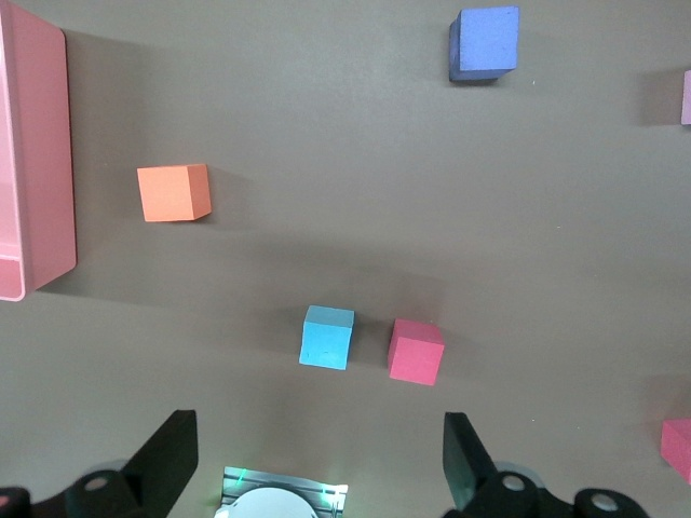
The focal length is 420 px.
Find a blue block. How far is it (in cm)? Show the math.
Location: (483, 35)
Edges: (449, 44), (517, 44)
Apparent size = 517 - 449 = 68 px
Physical size ~ 7.1 cm
Distance from the camera = focal length * physical size / apparent size = 420 * 7.1 / 68 = 43.9 cm
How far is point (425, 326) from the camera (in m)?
0.57
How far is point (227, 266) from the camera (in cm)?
56.8
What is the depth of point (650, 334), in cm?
56.9
